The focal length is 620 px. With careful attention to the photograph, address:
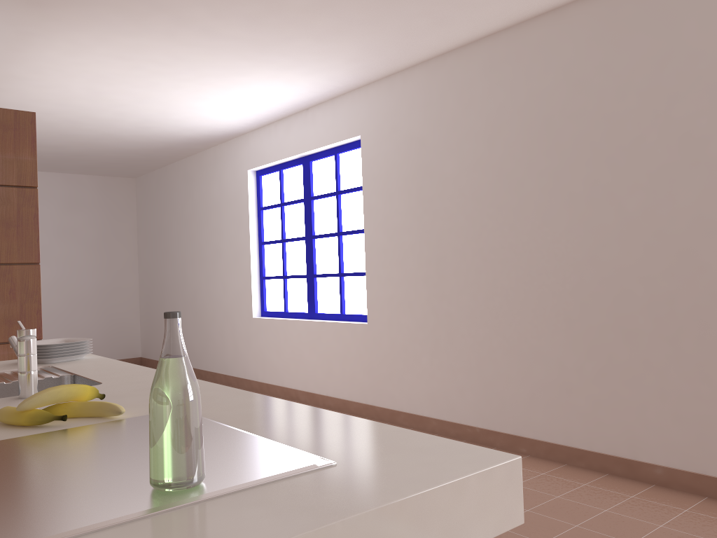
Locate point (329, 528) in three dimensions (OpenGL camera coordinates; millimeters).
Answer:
(-32, -288, -690)

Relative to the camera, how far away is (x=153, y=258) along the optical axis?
25.9 ft

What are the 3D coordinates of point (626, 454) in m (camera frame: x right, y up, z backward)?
(1.36, -0.94, -3.15)

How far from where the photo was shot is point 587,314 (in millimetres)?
3304

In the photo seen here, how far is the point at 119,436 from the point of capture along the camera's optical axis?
110 cm

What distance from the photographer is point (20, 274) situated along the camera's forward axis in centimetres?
320

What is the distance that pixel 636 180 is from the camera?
3085mm

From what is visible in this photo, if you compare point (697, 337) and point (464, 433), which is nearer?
point (697, 337)

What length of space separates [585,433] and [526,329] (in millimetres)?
642

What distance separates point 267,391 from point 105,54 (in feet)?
10.6

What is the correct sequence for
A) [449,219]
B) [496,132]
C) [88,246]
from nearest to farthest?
[496,132] → [449,219] → [88,246]

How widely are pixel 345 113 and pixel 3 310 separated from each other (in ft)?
9.17

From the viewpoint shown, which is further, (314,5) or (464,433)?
(464,433)

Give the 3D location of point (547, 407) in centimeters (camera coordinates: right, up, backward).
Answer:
(107, -78, -350)

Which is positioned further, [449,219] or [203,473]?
[449,219]

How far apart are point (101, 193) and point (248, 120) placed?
3451mm

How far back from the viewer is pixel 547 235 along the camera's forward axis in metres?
3.48

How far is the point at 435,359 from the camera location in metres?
4.16

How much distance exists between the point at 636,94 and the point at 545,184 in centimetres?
65

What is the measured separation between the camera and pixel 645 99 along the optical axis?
9.97ft

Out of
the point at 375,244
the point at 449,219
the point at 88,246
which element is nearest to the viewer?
the point at 449,219

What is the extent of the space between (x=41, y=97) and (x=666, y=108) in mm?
4217

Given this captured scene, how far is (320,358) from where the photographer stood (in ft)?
17.0
